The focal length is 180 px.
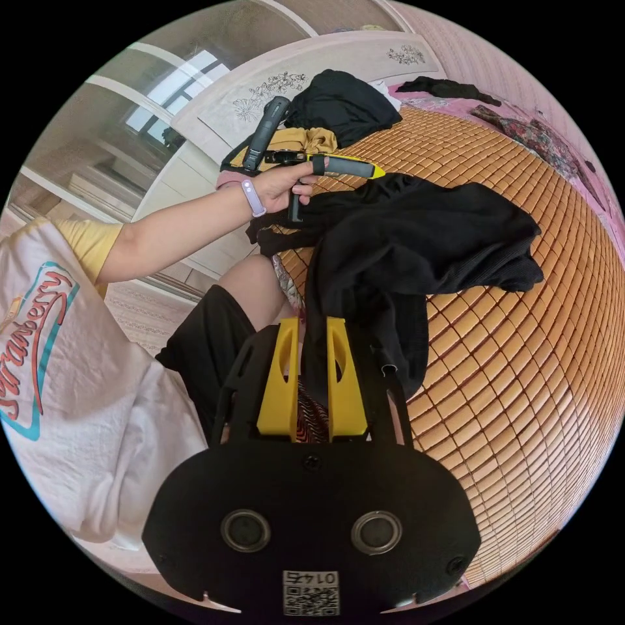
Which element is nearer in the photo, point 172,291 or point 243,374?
point 243,374

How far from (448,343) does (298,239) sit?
29.4 centimetres

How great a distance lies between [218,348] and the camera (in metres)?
0.278

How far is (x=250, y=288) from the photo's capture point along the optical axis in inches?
13.47

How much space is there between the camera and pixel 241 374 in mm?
80

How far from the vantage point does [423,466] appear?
39 mm

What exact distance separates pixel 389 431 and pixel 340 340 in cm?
5.2

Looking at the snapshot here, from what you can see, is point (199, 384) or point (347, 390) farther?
point (199, 384)

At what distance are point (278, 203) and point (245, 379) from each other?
269 millimetres

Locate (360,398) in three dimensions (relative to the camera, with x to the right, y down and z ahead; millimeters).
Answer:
(19, 32, 68)

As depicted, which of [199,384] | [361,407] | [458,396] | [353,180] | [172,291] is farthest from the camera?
[172,291]

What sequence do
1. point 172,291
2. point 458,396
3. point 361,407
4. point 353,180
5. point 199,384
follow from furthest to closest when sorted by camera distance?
point 172,291 → point 353,180 → point 199,384 → point 458,396 → point 361,407

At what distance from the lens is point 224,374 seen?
0.880 feet

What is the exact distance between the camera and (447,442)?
14.6 centimetres

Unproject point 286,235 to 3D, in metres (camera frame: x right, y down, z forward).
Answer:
(-0.053, -0.165, 0.339)

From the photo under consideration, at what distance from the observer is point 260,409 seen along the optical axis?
0.212 feet

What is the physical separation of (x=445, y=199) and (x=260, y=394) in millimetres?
339

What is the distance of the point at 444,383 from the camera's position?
0.553 ft

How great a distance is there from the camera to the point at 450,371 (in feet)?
0.554

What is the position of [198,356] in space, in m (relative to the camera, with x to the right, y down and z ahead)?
(-0.190, 0.063, 0.264)

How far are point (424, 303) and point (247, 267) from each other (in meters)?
0.330

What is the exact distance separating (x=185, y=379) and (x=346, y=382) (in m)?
0.290

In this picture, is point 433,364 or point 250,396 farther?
point 433,364
